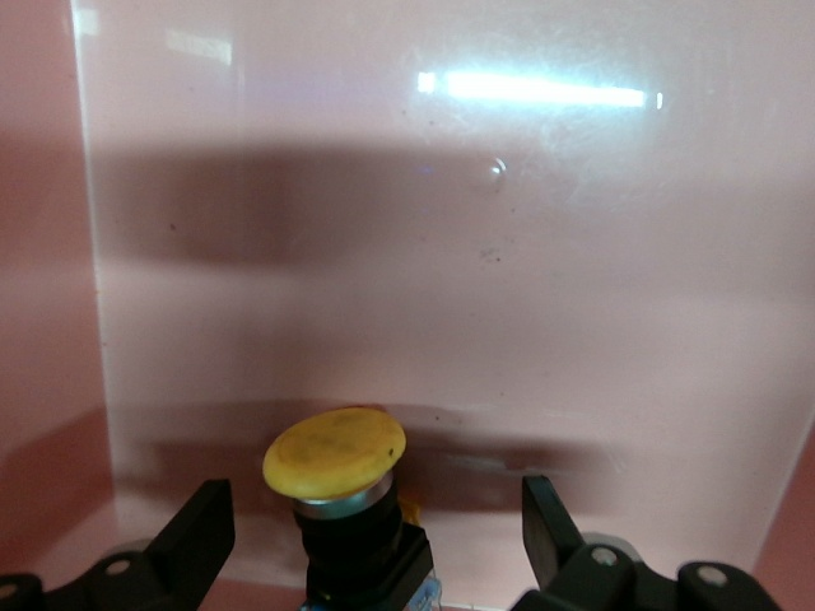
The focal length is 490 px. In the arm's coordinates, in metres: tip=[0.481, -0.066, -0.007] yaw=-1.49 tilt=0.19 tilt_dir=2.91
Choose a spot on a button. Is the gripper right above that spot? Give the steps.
Button: pixel (339, 498)
Spot straight below the gripper: (377, 486)
Error right in the picture ≈ -0.005 m
Error up in the picture ≈ 0.023 m (measured parallel to the ground, though from here the point appears below the landing spot)
Picture right, in the arm's axes = (cos(yaw), sin(yaw)) = (cos(-1.49), sin(-1.49)) = (0.081, -0.997)
Picture up, in the arm's axes = (-sin(yaw), cos(yaw)) = (0.997, 0.081)
Move = error right × picture right + error up × picture up = -0.005 × (0.081, -0.997) + 0.023 × (0.997, 0.081) = (0.023, 0.007) m
Target = tip + move = (0.481, -0.066) + (0.023, 0.007) = (0.504, -0.059) m
Length of the move = √(0.023² + 0.007²) = 0.024 m
Lined up (within 0.02 m)? 0.024 ≥ 0.02, so no
